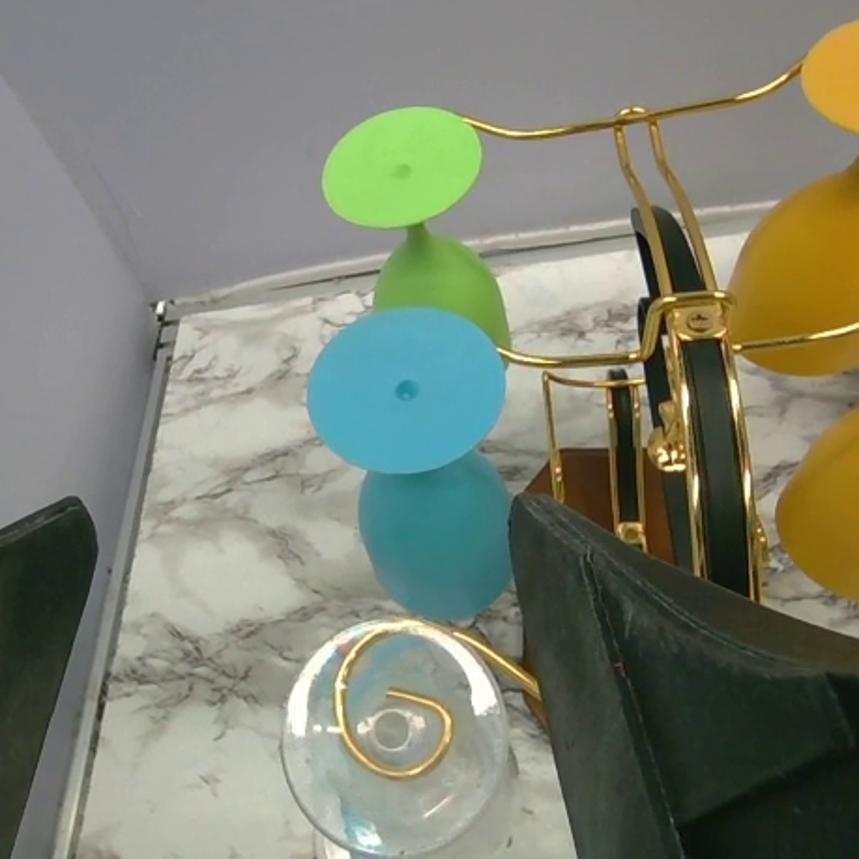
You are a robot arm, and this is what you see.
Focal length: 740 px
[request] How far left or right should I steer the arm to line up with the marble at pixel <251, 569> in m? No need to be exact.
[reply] left 0.06
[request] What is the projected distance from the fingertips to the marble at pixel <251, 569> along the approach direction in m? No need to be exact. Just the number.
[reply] 0.19
